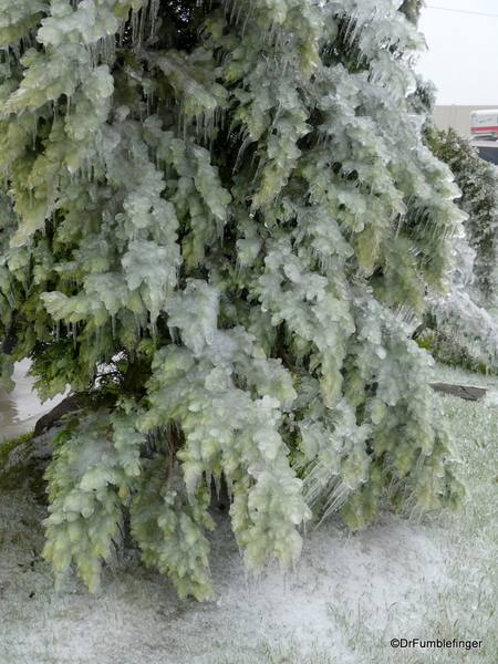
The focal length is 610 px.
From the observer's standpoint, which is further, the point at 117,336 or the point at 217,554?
the point at 217,554

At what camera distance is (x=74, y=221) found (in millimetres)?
2861

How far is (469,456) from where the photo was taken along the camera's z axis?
5.25 metres

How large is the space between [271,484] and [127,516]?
166cm

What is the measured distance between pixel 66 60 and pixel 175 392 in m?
1.48

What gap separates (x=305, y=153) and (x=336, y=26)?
0.72 meters

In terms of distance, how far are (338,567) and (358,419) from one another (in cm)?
89

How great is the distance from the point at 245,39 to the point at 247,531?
88.9 inches

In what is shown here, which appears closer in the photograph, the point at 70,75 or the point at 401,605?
the point at 70,75

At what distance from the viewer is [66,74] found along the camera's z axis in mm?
2246

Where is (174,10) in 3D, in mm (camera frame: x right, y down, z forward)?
(-400, -1721, 3268)

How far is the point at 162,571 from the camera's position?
293 centimetres

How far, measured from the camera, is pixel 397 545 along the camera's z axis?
390 centimetres

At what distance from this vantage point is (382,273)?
141 inches

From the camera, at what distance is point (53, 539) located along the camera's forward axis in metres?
2.79

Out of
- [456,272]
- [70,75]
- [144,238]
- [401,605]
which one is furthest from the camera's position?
[456,272]

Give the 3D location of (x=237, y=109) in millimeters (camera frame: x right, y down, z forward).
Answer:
(-56, -1079, 2955)

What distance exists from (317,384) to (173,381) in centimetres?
88

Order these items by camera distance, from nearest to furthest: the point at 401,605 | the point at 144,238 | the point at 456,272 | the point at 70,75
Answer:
1. the point at 70,75
2. the point at 144,238
3. the point at 401,605
4. the point at 456,272

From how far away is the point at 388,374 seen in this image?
136 inches

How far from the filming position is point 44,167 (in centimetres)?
243

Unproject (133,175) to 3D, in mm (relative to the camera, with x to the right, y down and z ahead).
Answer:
(-545, -738, 2875)

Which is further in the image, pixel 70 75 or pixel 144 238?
pixel 144 238
